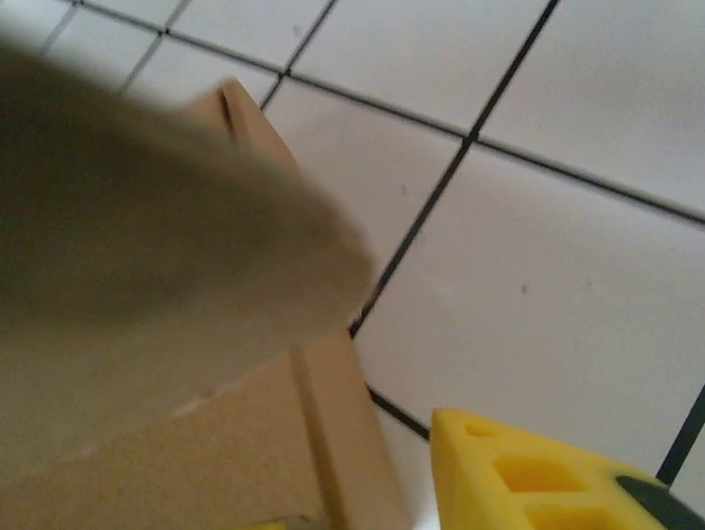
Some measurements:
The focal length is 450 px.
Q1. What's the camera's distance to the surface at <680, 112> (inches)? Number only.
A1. 5.8

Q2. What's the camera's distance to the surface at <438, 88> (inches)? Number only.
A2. 7.1

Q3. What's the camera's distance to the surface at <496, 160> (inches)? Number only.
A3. 6.4

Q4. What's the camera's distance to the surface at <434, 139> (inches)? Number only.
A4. 6.9

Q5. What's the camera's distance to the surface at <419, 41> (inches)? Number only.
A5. 7.6

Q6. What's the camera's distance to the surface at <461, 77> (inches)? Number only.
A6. 7.1

